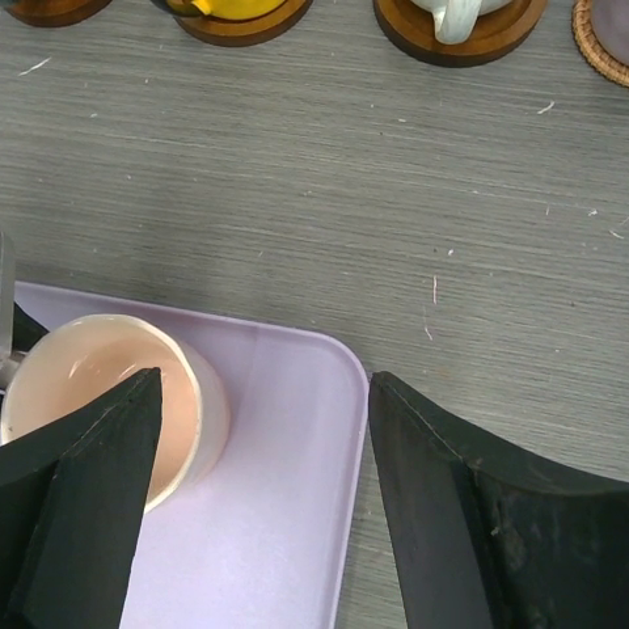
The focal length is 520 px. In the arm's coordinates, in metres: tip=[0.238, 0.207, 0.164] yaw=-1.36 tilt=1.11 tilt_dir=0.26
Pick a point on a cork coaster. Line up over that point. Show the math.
Cork coaster: at (606, 64)
Going straight down, the gripper lands at: (296, 411)
Offset right in the picture ≈ 0.193 m
Offset up in the picture ≈ 0.204 m
Picture right, in the arm's axes = (cos(yaw), sin(yaw)) = (cos(-1.36), sin(-1.36)) = (0.209, -0.978)
Picture up, in the arm's axes = (-sin(yaw), cos(yaw)) = (0.978, 0.209)
Move = offset right * picture right + offset up * picture up = 0.193 * (0.209, -0.978) + 0.204 * (0.978, 0.209) = (0.240, -0.146) m
Goal = tip + move = (0.238, 0.207) + (0.240, -0.146) = (0.478, 0.061) m
Length of the move = sqrt(0.240^2 + (-0.146)^2) = 0.281 m
Already lined up (within 0.02 m)? 0.281 >= 0.02, so no
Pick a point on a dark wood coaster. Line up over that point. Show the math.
Dark wood coaster: at (406, 25)
Going straight down, the gripper lands at: (296, 411)
Offset right in the picture ≈ 0.075 m
Offset up in the picture ≈ 0.237 m
Picture right, in the arm's axes = (cos(yaw), sin(yaw)) = (cos(-1.36), sin(-1.36)) = (0.209, -0.978)
Picture up, in the arm's axes = (-sin(yaw), cos(yaw)) = (0.978, 0.209)
Move = offset right * picture right + offset up * picture up = 0.075 * (0.209, -0.978) + 0.237 * (0.978, 0.209) = (0.247, -0.024) m
Goal = tip + move = (0.238, 0.207) + (0.247, -0.024) = (0.485, 0.183) m
Length of the move = sqrt(0.247^2 + (-0.024)^2) = 0.248 m
Already lined up (within 0.02 m)? 0.248 >= 0.02, so no
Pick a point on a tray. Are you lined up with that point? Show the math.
Tray: at (244, 549)
Going straight down, the gripper lands at: (296, 411)
Offset right in the picture ≈ -0.030 m
Offset up in the picture ≈ -0.075 m
Picture right, in the arm's axes = (cos(yaw), sin(yaw)) = (cos(-1.36), sin(-1.36)) = (0.209, -0.978)
Picture up, in the arm's axes = (-sin(yaw), cos(yaw)) = (0.978, 0.209)
Move = offset right * picture right + offset up * picture up = -0.030 * (0.209, -0.978) + (-0.075) * (0.978, 0.209) = (-0.080, 0.014) m
Goal = tip + move = (0.238, 0.207) + (-0.080, 0.014) = (0.158, 0.221) m
Length of the move = sqrt((-0.080)^2 + 0.014^2) = 0.081 m
Lined up (within 0.02 m)? 0.081 >= 0.02, so no
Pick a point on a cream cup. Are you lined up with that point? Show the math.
Cream cup: at (89, 354)
Going straight down, the gripper lands at: (296, 411)
Offset right in the picture ≈ -0.096 m
Offset up in the picture ≈ 0.025 m
Picture right, in the arm's axes = (cos(yaw), sin(yaw)) = (cos(-1.36), sin(-1.36)) = (0.209, -0.978)
Picture up, in the arm's axes = (-sin(yaw), cos(yaw)) = (0.978, 0.209)
Move = offset right * picture right + offset up * picture up = -0.096 * (0.209, -0.978) + 0.025 * (0.978, 0.209) = (0.004, 0.099) m
Goal = tip + move = (0.238, 0.207) + (0.004, 0.099) = (0.242, 0.306) m
Length of the move = sqrt(0.004^2 + 0.099^2) = 0.099 m
Lined up (within 0.02 m)? 0.099 >= 0.02, so no
